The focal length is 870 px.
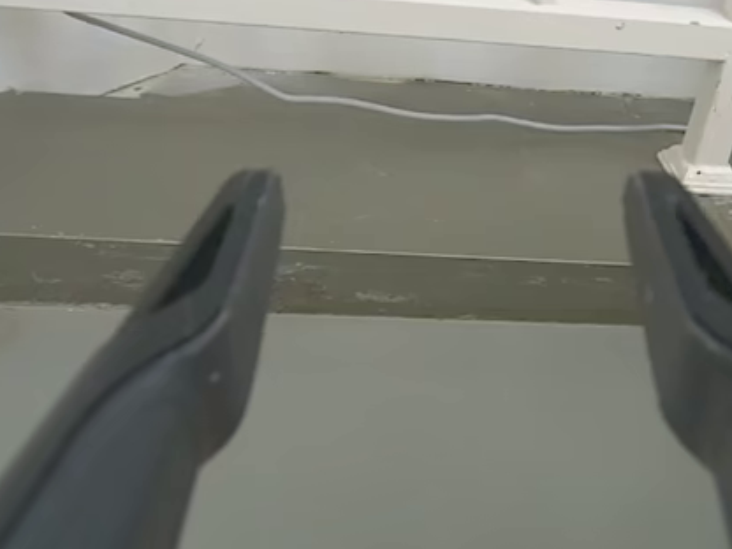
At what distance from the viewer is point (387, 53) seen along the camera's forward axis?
1.016m

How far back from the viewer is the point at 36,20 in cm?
88.5

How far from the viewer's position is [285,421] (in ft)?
2.316

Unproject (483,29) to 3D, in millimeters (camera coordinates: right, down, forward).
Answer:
(104, -220, 749)

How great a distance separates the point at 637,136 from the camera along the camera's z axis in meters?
0.941

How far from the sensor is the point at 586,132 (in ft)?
3.076

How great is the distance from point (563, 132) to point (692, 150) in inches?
5.60

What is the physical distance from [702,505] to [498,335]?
0.719 feet

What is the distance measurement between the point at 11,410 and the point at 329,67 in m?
0.532

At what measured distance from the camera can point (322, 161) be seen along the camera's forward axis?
858 mm

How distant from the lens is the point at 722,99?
0.801 meters

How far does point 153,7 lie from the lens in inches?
29.10

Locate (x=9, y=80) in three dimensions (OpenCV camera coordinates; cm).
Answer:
(-37.8, -20.7, 91.9)

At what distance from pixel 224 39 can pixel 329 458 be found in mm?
535

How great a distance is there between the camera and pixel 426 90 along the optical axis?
98.8 cm

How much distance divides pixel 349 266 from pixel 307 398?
0.385 ft

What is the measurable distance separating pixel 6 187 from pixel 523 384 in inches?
19.30

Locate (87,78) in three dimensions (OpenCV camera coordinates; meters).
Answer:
(-0.304, -0.215, 0.941)
